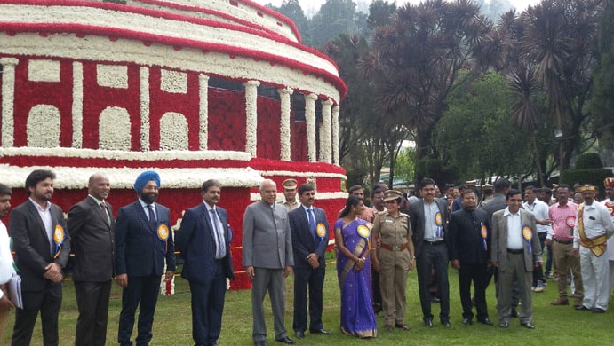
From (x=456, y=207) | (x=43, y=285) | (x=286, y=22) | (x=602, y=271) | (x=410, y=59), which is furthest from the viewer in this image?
(x=410, y=59)

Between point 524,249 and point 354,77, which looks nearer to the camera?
point 524,249

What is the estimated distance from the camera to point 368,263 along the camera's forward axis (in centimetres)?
767

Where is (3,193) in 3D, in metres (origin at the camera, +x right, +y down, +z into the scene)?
(-2.64, 0.18, 5.04)

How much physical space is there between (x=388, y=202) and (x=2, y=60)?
11.1 metres

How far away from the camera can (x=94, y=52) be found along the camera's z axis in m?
14.4

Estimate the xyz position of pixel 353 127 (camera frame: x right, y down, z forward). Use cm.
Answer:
(311, -308, 3906)

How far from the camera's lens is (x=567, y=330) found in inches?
304

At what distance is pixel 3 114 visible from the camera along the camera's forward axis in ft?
46.9

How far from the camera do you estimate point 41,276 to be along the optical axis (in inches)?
216

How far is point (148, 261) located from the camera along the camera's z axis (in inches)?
250

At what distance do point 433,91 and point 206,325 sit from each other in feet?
99.4

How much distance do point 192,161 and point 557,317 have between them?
24.4 ft

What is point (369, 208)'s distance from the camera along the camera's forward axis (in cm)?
901

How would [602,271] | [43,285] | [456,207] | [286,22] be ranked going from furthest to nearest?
1. [286,22]
2. [456,207]
3. [602,271]
4. [43,285]

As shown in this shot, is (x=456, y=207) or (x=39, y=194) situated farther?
(x=456, y=207)

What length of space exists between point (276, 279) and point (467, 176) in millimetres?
26405

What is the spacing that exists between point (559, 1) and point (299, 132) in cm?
1385

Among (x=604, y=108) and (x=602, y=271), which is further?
(x=604, y=108)

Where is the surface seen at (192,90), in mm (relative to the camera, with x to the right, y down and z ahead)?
(-3150, -2259, 15951)

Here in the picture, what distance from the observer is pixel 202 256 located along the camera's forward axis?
6.58 meters

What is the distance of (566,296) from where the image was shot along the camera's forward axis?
9660 millimetres

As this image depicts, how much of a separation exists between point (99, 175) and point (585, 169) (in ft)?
70.2
